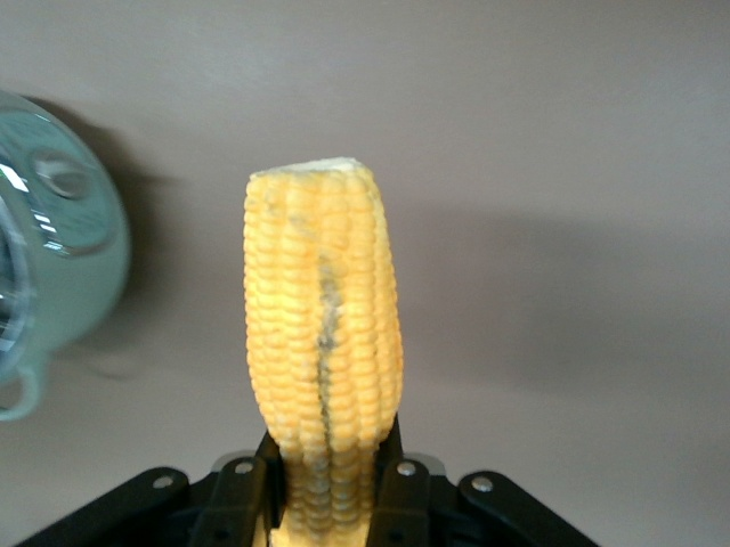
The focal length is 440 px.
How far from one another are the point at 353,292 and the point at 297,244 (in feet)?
0.06

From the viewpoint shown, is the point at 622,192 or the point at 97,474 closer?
the point at 622,192

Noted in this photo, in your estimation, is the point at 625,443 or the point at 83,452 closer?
the point at 625,443

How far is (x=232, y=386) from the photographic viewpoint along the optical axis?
481mm

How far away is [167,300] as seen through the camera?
457mm

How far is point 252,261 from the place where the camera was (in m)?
0.11

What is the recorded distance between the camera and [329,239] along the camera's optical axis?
110mm

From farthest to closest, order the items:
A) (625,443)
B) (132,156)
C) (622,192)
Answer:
(625,443) → (132,156) → (622,192)

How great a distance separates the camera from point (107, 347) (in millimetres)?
481

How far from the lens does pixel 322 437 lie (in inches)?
4.70

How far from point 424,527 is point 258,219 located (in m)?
0.08

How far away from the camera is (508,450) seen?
0.47 meters

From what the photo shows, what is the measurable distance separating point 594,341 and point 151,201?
1.489 ft

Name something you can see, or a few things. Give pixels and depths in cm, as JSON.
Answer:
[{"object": "cob", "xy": [325, 354], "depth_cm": 11.5}]

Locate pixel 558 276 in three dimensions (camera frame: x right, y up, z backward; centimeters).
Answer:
(17.9, -0.1, -41.3)

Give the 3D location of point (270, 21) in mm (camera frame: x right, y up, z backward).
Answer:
(-82, 216, -372)

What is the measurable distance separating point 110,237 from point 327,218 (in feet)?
1.12

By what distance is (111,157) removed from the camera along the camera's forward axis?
1.375 feet
